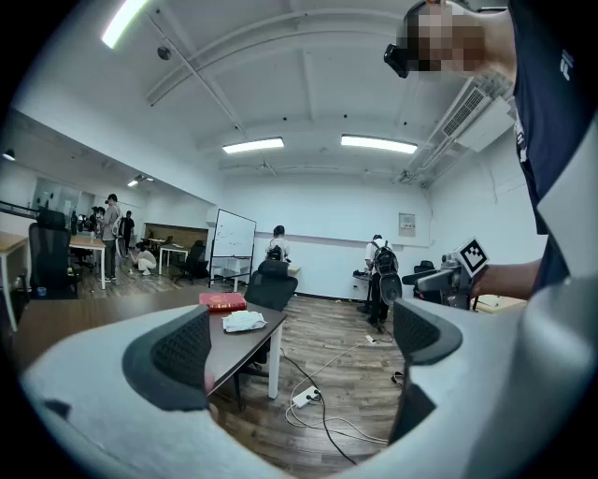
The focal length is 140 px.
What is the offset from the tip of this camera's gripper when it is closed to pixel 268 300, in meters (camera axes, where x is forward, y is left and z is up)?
(1.097, 0.331, -0.527)

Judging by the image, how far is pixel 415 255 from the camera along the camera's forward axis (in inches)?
115.46

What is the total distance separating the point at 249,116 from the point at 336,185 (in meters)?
2.500

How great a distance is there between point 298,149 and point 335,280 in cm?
320.0

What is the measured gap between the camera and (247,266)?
11.315 feet

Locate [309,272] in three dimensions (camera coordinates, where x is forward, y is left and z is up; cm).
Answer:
(341.6, -14.0, -87.3)

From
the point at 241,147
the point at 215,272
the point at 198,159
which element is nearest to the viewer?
the point at 241,147

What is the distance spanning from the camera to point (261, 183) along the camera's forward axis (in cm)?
378.3

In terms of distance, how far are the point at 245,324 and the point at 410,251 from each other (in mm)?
3729

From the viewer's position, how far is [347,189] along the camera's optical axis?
3353 mm

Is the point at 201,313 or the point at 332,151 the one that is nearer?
the point at 201,313

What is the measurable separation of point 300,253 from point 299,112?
3.000m

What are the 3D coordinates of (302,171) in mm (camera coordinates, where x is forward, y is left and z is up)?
(3465, 46, 1698)

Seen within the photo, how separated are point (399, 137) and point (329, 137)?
1.341 m

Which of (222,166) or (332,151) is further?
(222,166)

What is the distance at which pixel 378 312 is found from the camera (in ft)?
6.697

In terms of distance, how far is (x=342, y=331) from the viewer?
1.874 meters

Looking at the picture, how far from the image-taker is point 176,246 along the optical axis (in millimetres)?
3513

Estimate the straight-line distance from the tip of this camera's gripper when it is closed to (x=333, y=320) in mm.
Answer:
2605

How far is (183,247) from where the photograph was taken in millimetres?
3734

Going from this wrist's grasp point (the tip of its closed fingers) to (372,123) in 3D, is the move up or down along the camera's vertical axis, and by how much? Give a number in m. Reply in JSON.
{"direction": "up", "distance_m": 2.097}

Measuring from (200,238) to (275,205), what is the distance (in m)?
2.725

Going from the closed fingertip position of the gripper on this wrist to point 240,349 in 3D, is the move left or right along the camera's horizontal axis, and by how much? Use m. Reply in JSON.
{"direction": "left", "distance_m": 0.255}

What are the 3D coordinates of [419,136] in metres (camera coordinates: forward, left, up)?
(1.805, -2.083, 1.836)

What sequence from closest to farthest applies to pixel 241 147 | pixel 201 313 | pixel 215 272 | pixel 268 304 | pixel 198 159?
pixel 201 313
pixel 268 304
pixel 241 147
pixel 198 159
pixel 215 272

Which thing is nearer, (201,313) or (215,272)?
(201,313)

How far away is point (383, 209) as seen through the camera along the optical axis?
124.52 inches
